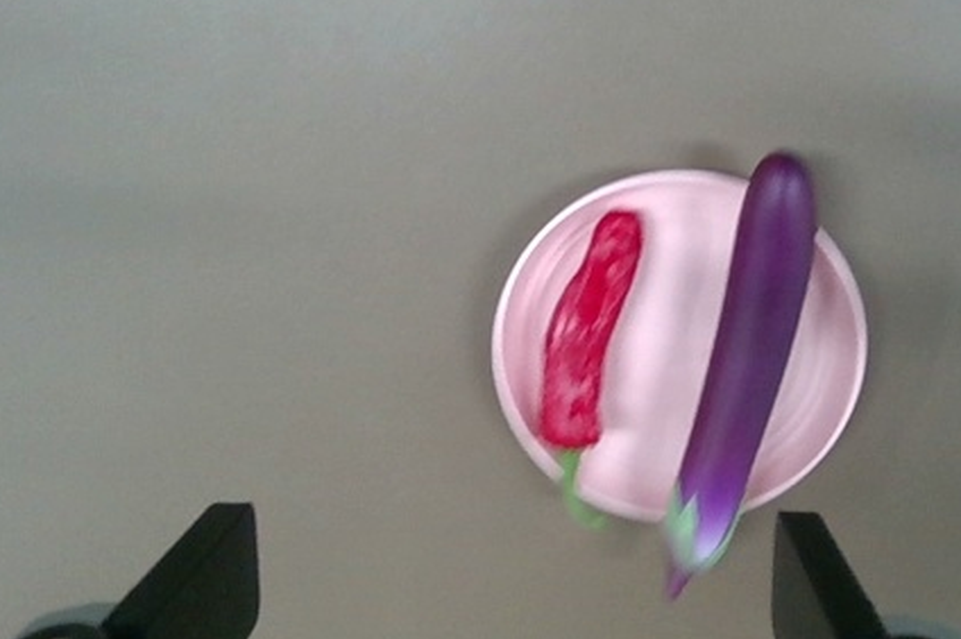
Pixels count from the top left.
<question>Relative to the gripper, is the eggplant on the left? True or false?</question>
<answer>False</answer>
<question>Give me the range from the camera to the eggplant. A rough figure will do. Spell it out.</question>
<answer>Forty-three centimetres</answer>
